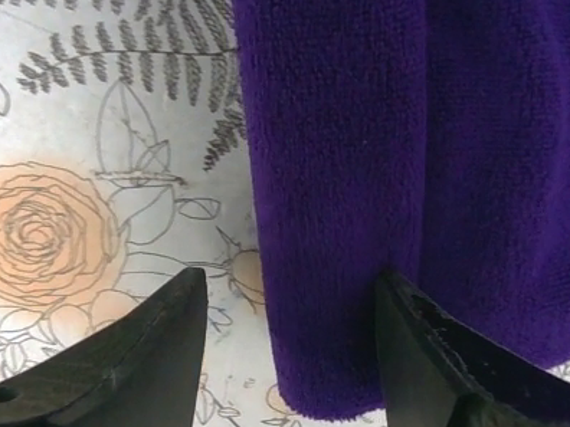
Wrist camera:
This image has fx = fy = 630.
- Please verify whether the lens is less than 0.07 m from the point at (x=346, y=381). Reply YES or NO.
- NO
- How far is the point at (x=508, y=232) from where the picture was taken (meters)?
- ~0.141 m
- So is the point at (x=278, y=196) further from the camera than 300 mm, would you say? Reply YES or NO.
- NO
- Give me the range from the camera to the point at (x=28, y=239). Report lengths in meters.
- ~0.153 m
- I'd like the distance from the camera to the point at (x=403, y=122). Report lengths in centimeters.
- ~12.9 cm
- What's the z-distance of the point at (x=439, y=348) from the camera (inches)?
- ~3.7 in
